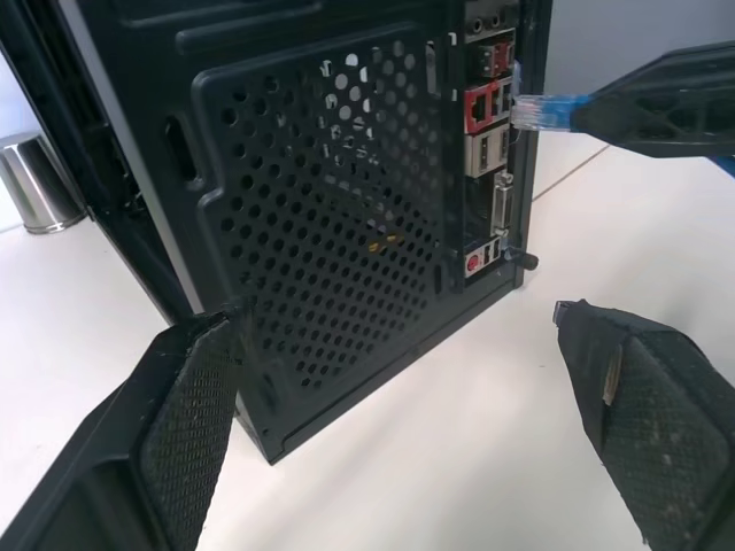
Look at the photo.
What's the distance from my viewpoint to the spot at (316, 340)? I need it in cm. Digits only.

19.6

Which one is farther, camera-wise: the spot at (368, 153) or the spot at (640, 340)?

spot at (368, 153)

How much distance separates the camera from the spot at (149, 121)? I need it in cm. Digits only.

12.3

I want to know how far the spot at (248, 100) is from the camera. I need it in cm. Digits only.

13.6

